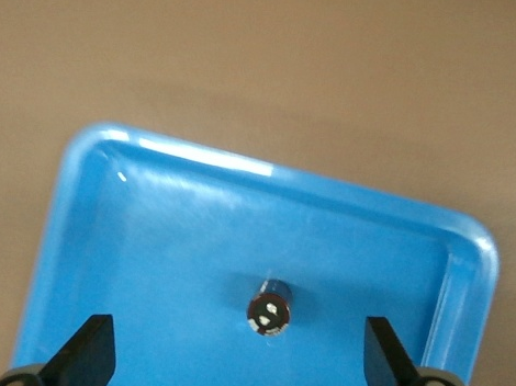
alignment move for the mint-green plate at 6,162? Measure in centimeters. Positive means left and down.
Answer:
No mint-green plate in view.
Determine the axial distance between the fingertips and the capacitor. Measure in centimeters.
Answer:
11.5
